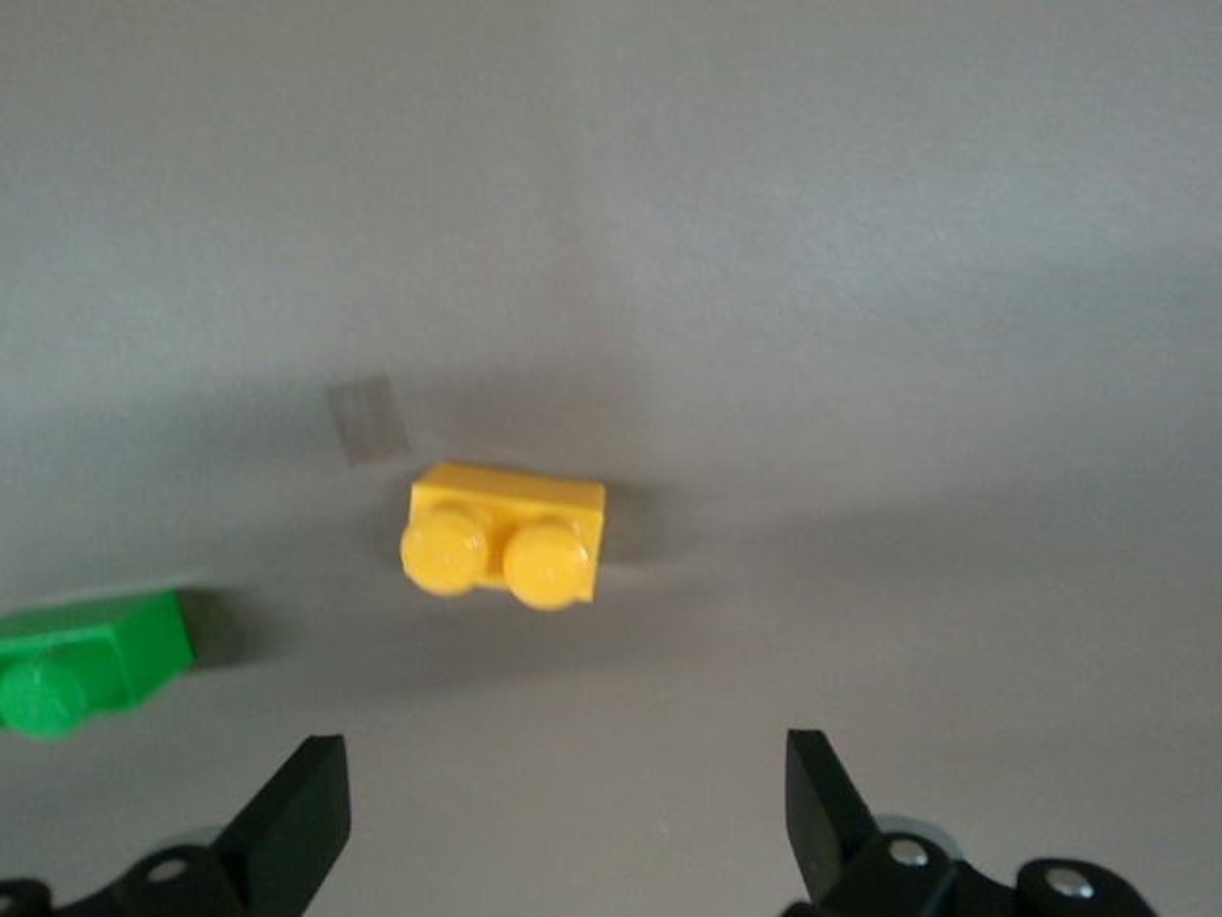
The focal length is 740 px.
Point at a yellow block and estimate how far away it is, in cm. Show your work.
Location: (505, 533)
Edges: (407, 523), (600, 551)
Size in the image = √((600 - 407)² + (551 - 523)²) = 195 px
Real size ≈ 6.1 cm
Depth = focal length × real size / size in the image = 740 × 6.1 / 195 = 23.1 cm
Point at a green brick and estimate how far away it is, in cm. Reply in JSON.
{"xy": [86, 663], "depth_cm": 23.3}
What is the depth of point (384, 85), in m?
0.246
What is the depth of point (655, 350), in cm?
26.6
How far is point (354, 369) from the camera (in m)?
0.264
